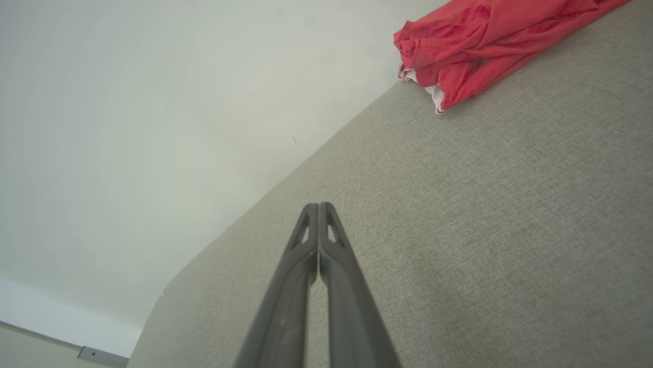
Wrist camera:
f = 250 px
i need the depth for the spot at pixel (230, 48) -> roughly 21.1 inches
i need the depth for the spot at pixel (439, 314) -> roughly 6.5 inches
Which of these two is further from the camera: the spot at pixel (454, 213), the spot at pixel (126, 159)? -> the spot at pixel (126, 159)
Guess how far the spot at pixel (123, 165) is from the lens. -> roughly 25.3 inches
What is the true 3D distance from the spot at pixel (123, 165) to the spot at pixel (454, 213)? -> roughly 30.2 inches
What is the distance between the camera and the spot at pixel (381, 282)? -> roughly 8.2 inches
